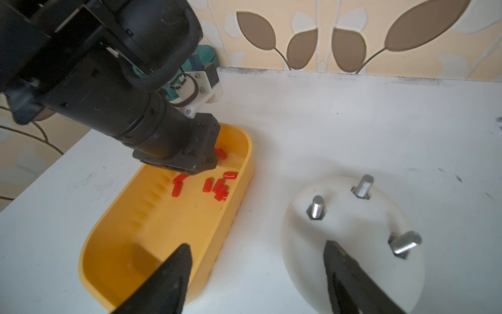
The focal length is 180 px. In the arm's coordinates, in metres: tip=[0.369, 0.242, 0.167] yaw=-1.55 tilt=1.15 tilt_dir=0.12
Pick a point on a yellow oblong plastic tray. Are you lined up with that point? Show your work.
Yellow oblong plastic tray: pixel (149, 221)
Where the gripper would land if lowered vertically: (281, 282)
Error right in the image ≈ -0.215 m
Error up in the image ≈ 0.078 m
Image right, in the arm's axes = (cos(yaw), sin(yaw)) = (cos(-1.55), sin(-1.55)) = (0.021, -1.000)
Image up, in the arm's axes = (-sin(yaw), cos(yaw)) = (1.000, 0.021)
Move = error right × image right + error up × image up = -0.215 × (0.021, -1.000) + 0.078 × (1.000, 0.021) = (0.073, 0.217) m
Target = tip + move = (0.369, 0.242) + (0.073, 0.217) = (0.442, 0.459) m
Distance to move = √(0.073² + 0.217²) = 0.229 m
Lined up (within 0.02 m)? 0.229 ≥ 0.02, so no
